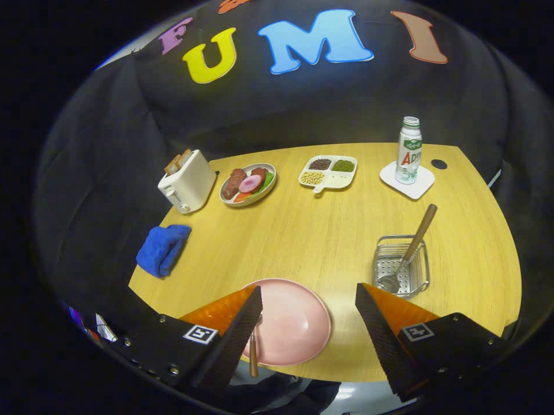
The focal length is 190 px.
Depth check: is the spot at column 401, row 233 in front of the spot at column 255, row 212 from the camera's point of view? True or false?
true
Which sits in front relative to the camera, the spot at column 221, row 308 or the wooden-handled spoon near column 409, row 249? Not visible? Then just say "NOT_FOUND".
The spot at column 221, row 308 is closest.
Do you have the blue cloth in sight? True or false?
true
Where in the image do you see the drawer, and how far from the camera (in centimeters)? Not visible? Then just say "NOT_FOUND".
NOT_FOUND
Give the pixel coordinates of a toaster. Not visible? Then just say "NOT_FOUND".
column 187, row 181
Using depth, how far is the spot at column 303, row 121 from the tabletop near column 330, row 231? Not visible? Then just say "NOT_FOUND".
About 50.3 cm.
